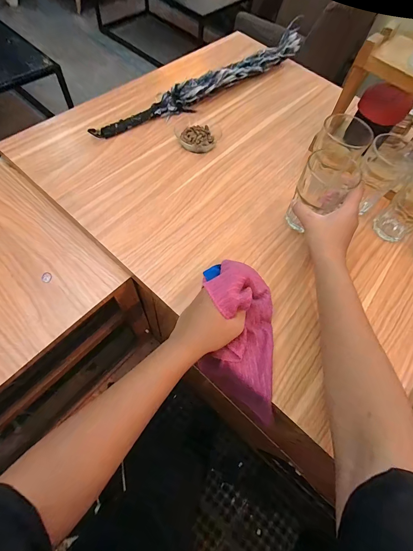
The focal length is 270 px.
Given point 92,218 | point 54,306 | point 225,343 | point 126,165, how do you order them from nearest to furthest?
point 225,343 < point 54,306 < point 92,218 < point 126,165

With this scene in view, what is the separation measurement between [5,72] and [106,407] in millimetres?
1800

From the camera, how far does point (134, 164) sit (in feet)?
1.801

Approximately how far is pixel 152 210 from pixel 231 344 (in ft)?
0.937

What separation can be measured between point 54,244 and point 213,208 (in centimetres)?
30.1

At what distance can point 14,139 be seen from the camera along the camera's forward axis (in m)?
0.532

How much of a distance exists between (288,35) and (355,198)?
61.4 cm

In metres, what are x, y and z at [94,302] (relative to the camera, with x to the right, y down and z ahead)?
(-0.188, 0.045, 0.445)

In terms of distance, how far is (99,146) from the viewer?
1.841 feet

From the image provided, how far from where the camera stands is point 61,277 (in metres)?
0.455

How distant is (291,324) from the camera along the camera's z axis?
433mm

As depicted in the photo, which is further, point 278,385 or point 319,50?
point 319,50

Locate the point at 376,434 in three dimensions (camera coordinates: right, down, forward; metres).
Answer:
(0.175, 0.164, 0.275)

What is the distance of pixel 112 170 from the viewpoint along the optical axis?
1.762ft

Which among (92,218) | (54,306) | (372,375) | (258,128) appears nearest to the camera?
(372,375)

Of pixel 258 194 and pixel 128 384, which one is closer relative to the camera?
pixel 128 384

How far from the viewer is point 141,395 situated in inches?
12.47

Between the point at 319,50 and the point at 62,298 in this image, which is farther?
the point at 319,50

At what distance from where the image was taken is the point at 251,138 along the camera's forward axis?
0.621 meters

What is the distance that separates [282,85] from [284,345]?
708 mm

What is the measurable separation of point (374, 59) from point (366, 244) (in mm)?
315

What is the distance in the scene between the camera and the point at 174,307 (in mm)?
433

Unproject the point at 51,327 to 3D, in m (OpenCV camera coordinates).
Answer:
(-0.245, 0.082, 0.422)
